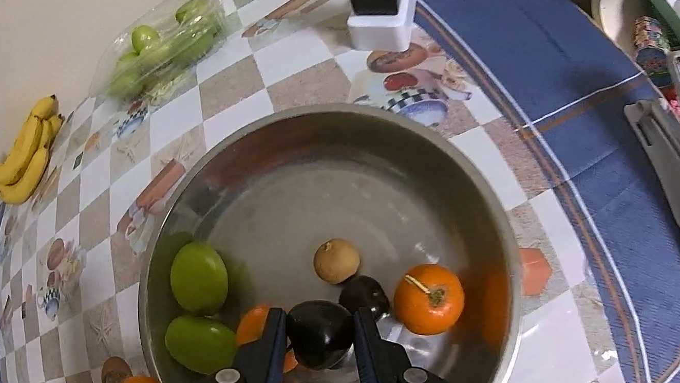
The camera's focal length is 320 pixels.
Would a 2.3 inches slot accommodate the small brown fruit widthwise? yep
Range to the dark plum in inches? 4.4 inches
depth of the small brown fruit
I need it in inches. 6.8 inches
how far is the dark plum at pixel (321,334) from the bowl at pixel (267,202) in real life
I need it in inches. 5.1 inches
